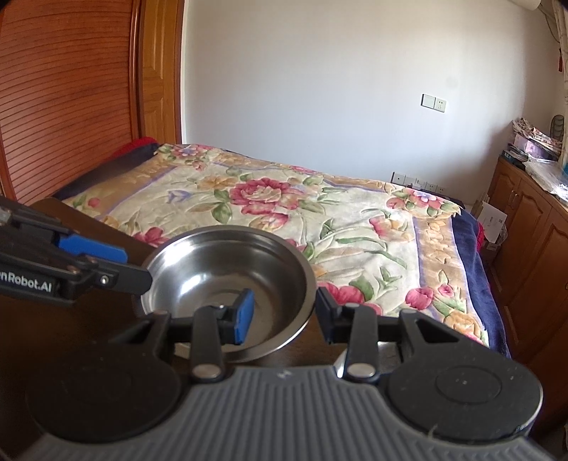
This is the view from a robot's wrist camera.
Q1. At what distance from the camera does point (153,219) appear?
A1. Somewhere near 0.754 m.

Q2. At what distance from the camera does point (490,154) appear?
A2. Somewhere near 1.349 m.

Q3. At what distance from the camera does point (313,44) appear?
A3. Somewhere near 1.409 m.

Q4. At what distance from the camera does point (311,166) appear?
A4. Somewhere near 1.897 m.

Q5. At what distance from the camera does point (231,163) appear?
A5. Somewhere near 1.162 m.

Q6. At what distance from the camera does point (177,278) appear?
A6. Somewhere near 0.180 m.

